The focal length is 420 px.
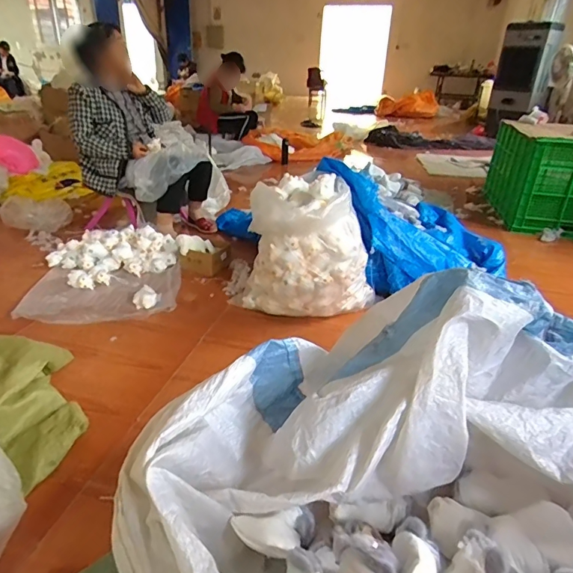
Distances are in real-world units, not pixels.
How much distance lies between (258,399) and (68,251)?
49.63 inches

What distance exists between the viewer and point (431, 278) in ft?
2.71

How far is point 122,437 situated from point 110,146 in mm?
1379

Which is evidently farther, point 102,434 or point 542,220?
point 542,220

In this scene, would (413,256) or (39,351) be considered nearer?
(39,351)

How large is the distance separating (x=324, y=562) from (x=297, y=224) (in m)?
0.92

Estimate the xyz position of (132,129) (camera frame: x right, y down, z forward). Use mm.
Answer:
(-701, -715, 1934)

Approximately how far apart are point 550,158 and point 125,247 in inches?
86.16

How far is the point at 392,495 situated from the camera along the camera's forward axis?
2.596 feet

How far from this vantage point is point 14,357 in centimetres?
109.9

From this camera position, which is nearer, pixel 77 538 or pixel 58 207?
pixel 77 538

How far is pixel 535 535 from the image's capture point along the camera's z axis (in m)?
0.72

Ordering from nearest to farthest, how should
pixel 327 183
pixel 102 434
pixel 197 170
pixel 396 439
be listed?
pixel 396 439 → pixel 102 434 → pixel 327 183 → pixel 197 170

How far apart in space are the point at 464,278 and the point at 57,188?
244.5 cm

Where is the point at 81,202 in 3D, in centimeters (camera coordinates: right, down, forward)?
(-120.7, -49.5, 249.2)

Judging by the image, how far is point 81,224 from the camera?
7.568 ft

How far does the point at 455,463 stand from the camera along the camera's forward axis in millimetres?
783

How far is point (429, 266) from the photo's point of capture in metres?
1.61

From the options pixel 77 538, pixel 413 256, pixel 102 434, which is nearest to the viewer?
pixel 77 538

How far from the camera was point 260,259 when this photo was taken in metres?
1.50

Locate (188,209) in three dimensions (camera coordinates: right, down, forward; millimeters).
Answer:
(-507, -398, 2200)

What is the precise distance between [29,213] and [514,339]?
216.4 centimetres

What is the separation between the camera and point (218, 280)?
1720 mm
